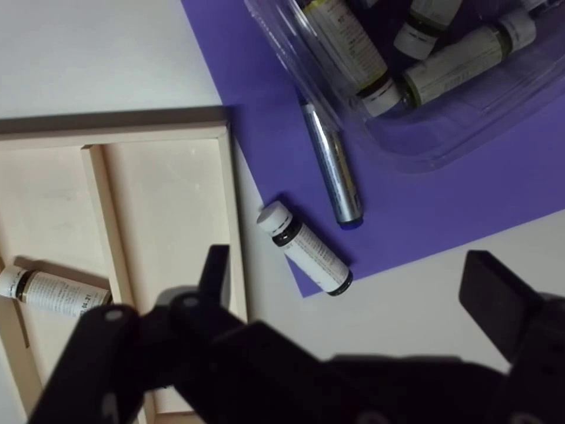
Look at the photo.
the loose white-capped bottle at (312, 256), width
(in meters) Roughly 0.024 m.
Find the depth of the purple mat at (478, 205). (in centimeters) Roughly 30.7 cm from the viewpoint.
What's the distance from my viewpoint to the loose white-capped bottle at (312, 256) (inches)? It's about 11.5 in away.
